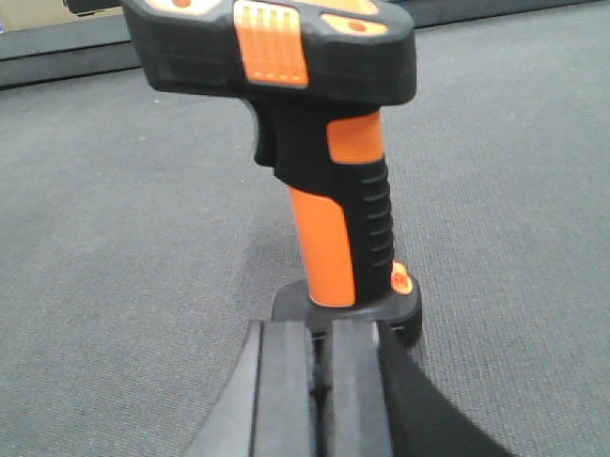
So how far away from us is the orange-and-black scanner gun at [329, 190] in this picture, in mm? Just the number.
224
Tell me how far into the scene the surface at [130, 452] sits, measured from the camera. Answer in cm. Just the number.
24.2
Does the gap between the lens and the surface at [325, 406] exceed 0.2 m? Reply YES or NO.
NO
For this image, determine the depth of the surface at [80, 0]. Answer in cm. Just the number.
80.0
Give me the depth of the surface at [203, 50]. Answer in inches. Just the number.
6.9
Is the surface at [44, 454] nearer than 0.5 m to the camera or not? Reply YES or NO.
YES
